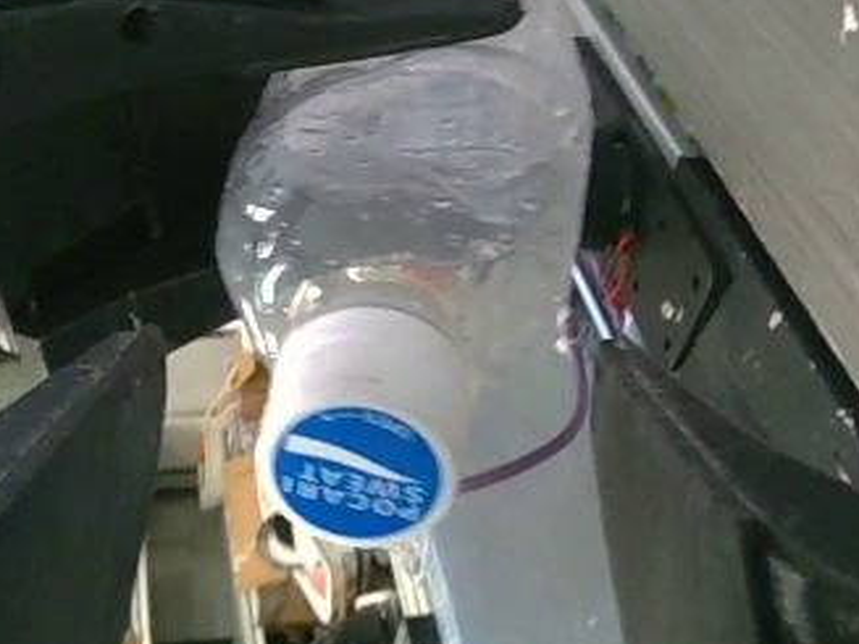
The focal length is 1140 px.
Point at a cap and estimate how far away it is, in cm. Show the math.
Pixel: (369, 403)
Opposite edges: (339, 543), (390, 310)
Size in the image = √((390 - 339)² + (543 - 310)²) = 239 px
Real size ≈ 3.5 cm
Depth = focal length · real size / size in the image = 1140 · 3.5 / 239 = 16.7 cm
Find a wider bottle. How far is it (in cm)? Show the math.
Pixel: (400, 208)
Opposite edges: (242, 312), (572, 251)
Size in the image = √((572 - 242)² + (312 - 251)²) = 336 px
Real size ≈ 6.0 cm
Depth = focal length · real size / size in the image = 1140 · 6.0 / 336 = 20.4 cm
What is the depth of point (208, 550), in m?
4.093
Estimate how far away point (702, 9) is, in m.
0.518
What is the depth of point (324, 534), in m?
0.167
